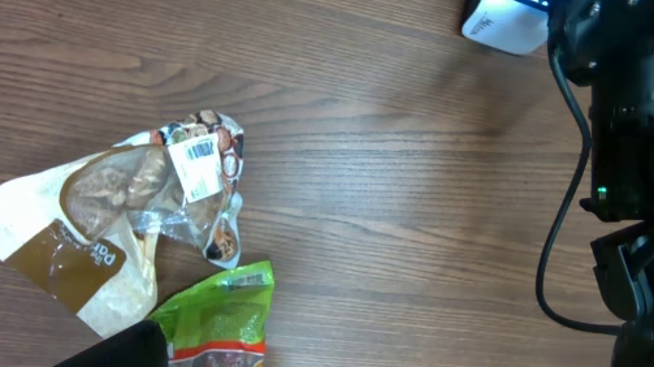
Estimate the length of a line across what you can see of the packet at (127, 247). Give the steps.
Real size ≈ 13.5 cm
Opposite edges: (94, 155), (150, 309)
Apparent size = √((150 - 94)² + (309 - 155)²) = 164 px
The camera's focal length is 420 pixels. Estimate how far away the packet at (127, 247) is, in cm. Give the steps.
Distance from the camera = focal length · real size / apparent size = 420 · 13.5 / 164 = 34.6 cm
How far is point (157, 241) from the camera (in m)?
0.388
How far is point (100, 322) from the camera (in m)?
0.345
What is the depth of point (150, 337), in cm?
8.9
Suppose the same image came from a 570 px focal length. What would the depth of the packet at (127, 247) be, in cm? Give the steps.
Distance from the camera = focal length · real size / apparent size = 570 · 13.5 / 164 = 46.9 cm
